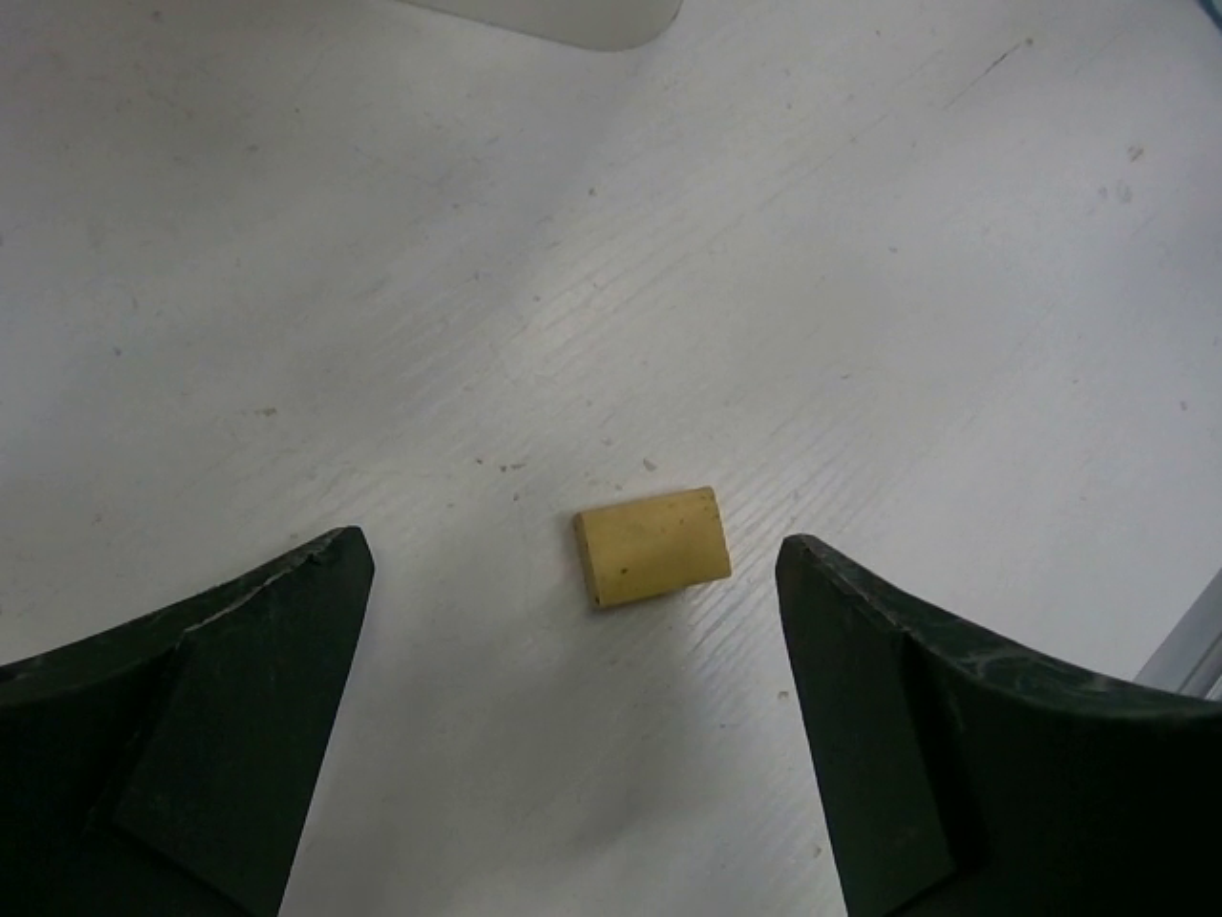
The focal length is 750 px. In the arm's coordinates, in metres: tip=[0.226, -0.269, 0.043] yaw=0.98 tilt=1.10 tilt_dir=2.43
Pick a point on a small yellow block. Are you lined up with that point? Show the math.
Small yellow block: at (655, 545)
Going straight down, the gripper lands at: (547, 560)
Error right in the picture ≈ 0.023 m
Error up in the picture ≈ 0.003 m
Picture right, in the arm's axes = (cos(yaw), sin(yaw)) = (cos(0.98), sin(0.98)) = (0.557, 0.830)
Picture up, in the arm's axes = (-sin(yaw), cos(yaw)) = (-0.830, 0.557)
Move = error right · picture right + error up · picture up = 0.023 · (0.557, 0.830) + 0.003 · (-0.830, 0.557) = (0.010, 0.021) m
Target = tip + move = (0.226, -0.269) + (0.010, 0.021) = (0.236, -0.248) m
Length of the move = √(0.010² + 0.021²) = 0.023 m
Lined up (within 0.02 m)? 0.023 ≥ 0.02, so no
